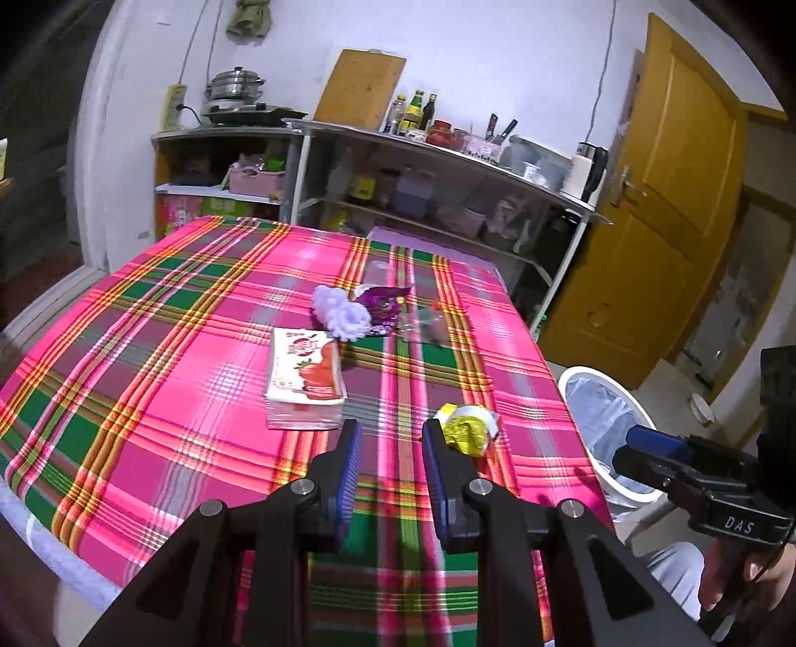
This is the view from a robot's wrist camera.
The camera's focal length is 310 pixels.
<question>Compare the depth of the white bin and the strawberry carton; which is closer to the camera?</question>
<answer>The strawberry carton.</answer>
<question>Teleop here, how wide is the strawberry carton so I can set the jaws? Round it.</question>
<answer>0.05 meters.</answer>
